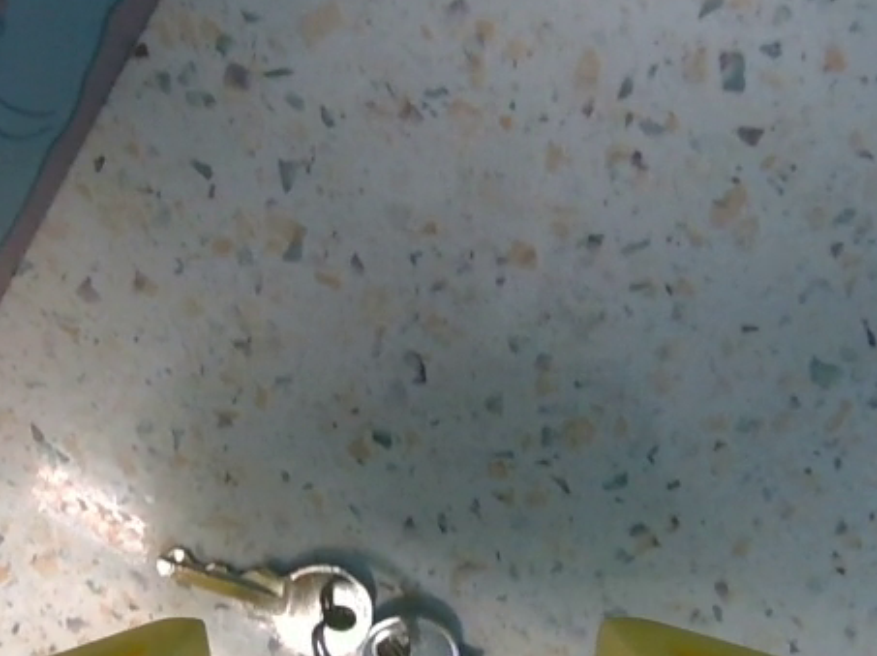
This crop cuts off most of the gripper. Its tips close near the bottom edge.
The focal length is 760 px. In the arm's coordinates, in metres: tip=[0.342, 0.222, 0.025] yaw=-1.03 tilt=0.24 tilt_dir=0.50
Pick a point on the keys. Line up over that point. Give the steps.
Keys: pixel (343, 624)
Where the gripper would land: (399, 596)
Gap right in the picture ≈ -0.008 m
Gap up in the picture ≈ -0.005 m
Picture right, in the arm's axes = (cos(yaw), sin(yaw)) = (cos(-1.03), sin(-1.03)) = (0.515, -0.857)
Picture up, in the arm's axes = (-sin(yaw), cos(yaw)) = (0.857, 0.515)
Move = gap right × picture right + gap up × picture up = -0.008 × (0.515, -0.857) + (-0.005) × (0.857, 0.515) = (-0.008, 0.004) m
Goal = tip + move = (0.342, 0.222) + (-0.008, 0.004) = (0.334, 0.226) m
Distance to move = √((-0.008)² + 0.004²) = 0.009 m
Lined up already (within 0.02 m)? 0.009 < 0.02, so yes
